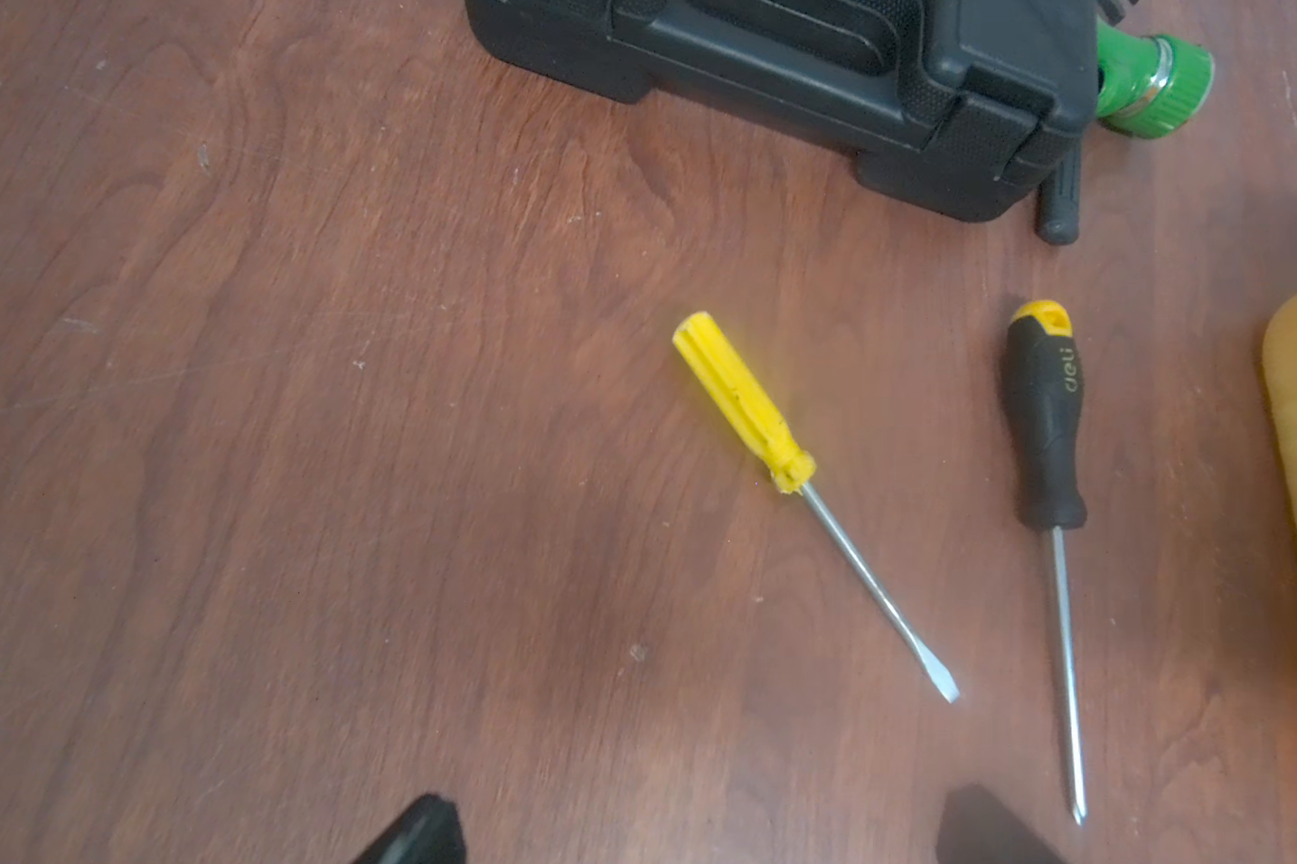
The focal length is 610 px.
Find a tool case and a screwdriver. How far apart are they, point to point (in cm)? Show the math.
Tool case: pixel (886, 28), depth ≈ 23.7 cm
Screwdriver: pixel (699, 341), depth ≈ 21.8 cm
Difference across the image ≈ 13.9 cm
Depth difference = 23.7 - 21.8 = 1.9 cm
Distance = √(difference across the image² + depth difference²) = √(13.9² + 1.9²) = 14.0 cm
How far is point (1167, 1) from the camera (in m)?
0.349
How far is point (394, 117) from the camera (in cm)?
22.8
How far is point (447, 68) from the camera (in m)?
0.238
